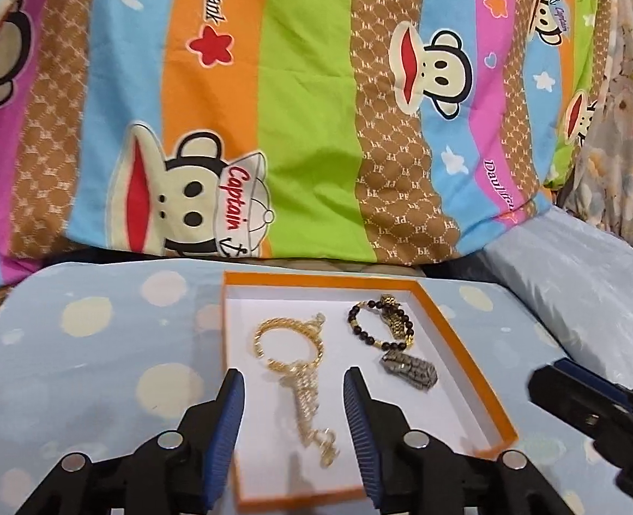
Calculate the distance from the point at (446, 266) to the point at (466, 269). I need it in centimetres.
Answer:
Roughly 4.1 centimetres.
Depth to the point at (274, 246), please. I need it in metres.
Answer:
Roughly 0.435 metres.
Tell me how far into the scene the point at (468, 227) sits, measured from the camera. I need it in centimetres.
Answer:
Roughly 48.9 centimetres.
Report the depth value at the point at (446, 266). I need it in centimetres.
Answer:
Roughly 51.4 centimetres.
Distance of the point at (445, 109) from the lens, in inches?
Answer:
Roughly 22.0 inches.
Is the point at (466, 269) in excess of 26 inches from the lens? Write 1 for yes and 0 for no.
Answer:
0
